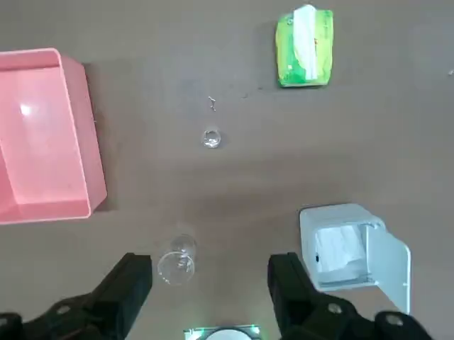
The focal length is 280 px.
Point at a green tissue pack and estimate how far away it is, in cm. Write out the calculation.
Location: (303, 47)
Opposite edges: (276, 46), (332, 46)
Apparent size = 332 - 276 = 56 px
Real size ≈ 10.7 cm
Depth = focal length * real size / apparent size = 280 * 10.7 / 56 = 53.5 cm
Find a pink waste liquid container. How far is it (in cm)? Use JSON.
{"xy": [86, 135], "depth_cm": 55.7}
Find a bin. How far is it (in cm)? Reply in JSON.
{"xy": [339, 248], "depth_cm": 62.0}
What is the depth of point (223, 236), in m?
0.669
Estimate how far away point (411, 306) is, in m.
0.716
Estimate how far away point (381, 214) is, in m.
0.658
